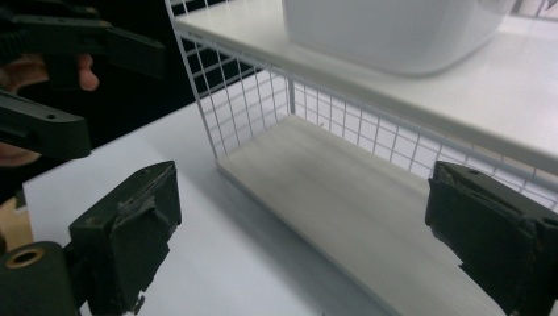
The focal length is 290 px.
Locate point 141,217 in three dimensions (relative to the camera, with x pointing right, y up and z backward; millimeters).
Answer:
(-33, -14, -68)

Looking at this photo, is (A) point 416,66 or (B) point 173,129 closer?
(A) point 416,66

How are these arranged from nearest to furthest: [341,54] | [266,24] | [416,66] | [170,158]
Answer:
[416,66] → [341,54] → [266,24] → [170,158]

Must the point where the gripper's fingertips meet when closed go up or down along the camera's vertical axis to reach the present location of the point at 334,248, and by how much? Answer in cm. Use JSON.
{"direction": "down", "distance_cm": 8.4}

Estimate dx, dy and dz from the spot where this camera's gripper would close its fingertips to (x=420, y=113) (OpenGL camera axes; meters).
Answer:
(0.057, 0.027, -0.019)

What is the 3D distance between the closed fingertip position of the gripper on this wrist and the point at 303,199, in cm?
22.8

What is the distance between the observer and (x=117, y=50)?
19.3 centimetres

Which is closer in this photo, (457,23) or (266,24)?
(457,23)

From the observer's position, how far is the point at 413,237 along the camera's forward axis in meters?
0.285

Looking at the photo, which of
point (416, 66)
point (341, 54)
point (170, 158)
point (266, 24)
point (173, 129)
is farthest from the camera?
point (173, 129)

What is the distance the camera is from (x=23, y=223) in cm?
40.2

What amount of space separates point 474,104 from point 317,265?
0.707 feet

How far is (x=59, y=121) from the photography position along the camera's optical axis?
118mm

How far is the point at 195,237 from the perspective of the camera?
1.083ft

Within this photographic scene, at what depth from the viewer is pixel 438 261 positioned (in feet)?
0.867

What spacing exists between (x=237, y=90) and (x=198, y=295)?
0.402 metres

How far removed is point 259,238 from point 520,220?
0.278 m

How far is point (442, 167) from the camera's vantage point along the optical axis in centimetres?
9.0

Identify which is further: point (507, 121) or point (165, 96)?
point (165, 96)

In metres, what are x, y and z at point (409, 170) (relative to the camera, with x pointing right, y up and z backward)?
(0.163, -0.016, -0.354)

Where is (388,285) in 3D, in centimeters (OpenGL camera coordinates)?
(9.9, -11.4, -25.4)

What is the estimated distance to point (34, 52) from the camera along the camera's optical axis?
0.569ft

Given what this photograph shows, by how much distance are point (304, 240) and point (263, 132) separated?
0.190m

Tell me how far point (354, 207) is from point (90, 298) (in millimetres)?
290

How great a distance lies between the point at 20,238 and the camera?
0.382 meters

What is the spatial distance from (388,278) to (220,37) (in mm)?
256

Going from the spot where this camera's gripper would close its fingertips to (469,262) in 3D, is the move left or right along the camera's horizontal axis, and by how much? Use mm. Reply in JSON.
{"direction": "right", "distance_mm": 45}
